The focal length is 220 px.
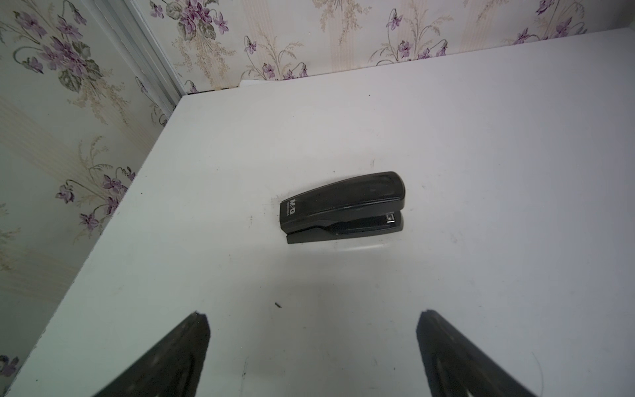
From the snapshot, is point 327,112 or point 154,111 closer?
point 327,112

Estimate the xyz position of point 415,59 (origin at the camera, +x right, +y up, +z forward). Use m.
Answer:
(0.177, 0.222, 0.385)

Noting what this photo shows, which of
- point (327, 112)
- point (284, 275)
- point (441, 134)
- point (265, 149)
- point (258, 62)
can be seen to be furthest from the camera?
point (258, 62)

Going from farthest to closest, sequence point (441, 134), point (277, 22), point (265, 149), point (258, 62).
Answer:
point (258, 62) → point (277, 22) → point (265, 149) → point (441, 134)

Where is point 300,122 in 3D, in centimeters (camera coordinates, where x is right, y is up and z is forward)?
(-1.8, 9.5, 30.7)

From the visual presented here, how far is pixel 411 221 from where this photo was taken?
0.646ft

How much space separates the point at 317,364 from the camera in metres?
0.150

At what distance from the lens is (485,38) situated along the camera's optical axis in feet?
1.189

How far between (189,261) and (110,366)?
0.279ft

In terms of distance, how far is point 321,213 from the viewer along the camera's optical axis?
0.574 ft

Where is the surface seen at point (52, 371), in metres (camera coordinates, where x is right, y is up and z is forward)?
(-0.207, -0.130, 0.175)

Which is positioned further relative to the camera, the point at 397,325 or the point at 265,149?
the point at 265,149

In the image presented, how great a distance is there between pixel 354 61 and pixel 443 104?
182mm

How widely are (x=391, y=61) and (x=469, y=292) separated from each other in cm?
36.7

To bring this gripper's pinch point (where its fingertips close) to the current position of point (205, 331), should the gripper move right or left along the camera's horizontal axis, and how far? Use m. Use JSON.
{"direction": "left", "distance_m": 0.046}

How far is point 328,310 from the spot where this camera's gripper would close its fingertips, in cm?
7.9

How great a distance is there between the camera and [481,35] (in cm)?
36.0

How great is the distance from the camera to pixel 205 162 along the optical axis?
11.46 inches

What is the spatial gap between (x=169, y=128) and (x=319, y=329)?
0.353 metres

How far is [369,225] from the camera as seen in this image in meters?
0.188

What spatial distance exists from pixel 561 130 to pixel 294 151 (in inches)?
11.08

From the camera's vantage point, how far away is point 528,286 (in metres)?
0.155

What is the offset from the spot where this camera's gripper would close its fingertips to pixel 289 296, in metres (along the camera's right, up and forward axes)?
(-0.019, -0.025, 0.082)

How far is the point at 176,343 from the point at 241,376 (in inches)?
4.10

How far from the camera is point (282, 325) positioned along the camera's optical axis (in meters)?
0.166

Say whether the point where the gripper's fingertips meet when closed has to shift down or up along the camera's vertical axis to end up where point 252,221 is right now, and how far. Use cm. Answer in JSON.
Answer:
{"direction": "up", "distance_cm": 2.6}

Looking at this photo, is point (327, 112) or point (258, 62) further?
point (258, 62)
